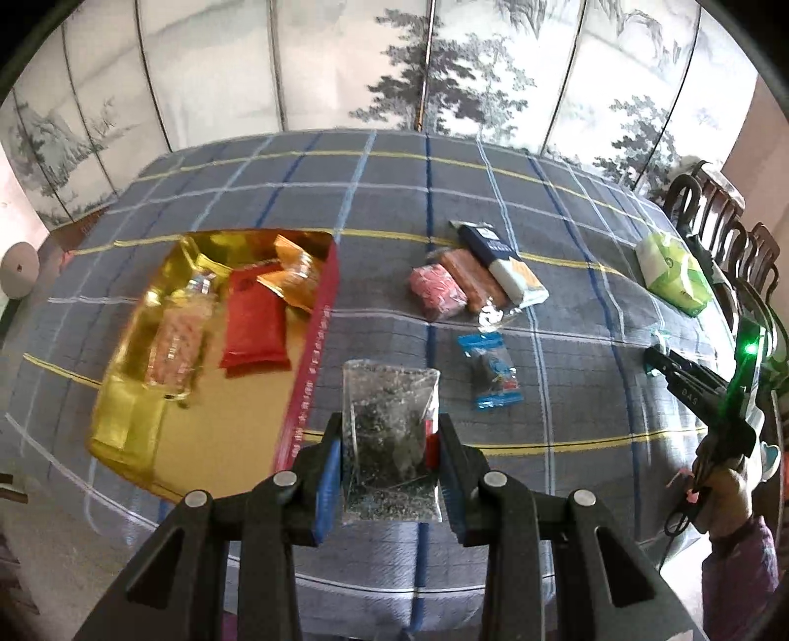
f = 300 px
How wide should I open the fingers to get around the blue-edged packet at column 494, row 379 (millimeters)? 35
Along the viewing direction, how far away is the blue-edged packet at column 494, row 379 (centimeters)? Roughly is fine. 22
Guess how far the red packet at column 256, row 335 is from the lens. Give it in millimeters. 232
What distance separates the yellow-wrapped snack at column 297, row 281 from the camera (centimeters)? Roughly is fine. 23
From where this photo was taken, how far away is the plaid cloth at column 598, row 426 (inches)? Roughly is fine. 9
